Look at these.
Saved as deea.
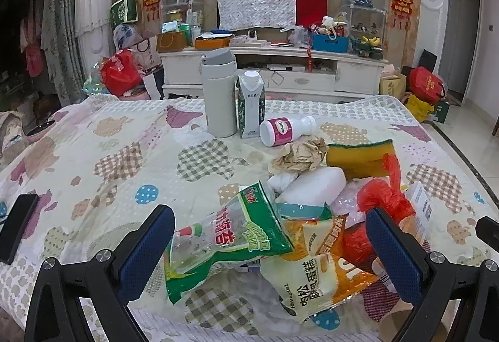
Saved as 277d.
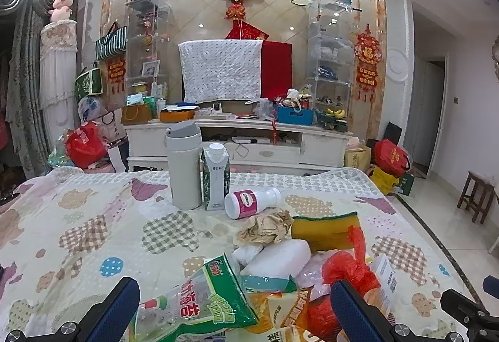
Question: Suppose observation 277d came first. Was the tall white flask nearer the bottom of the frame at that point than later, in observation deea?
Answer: yes

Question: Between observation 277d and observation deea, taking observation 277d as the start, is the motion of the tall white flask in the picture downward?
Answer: no

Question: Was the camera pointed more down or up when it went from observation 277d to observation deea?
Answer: down

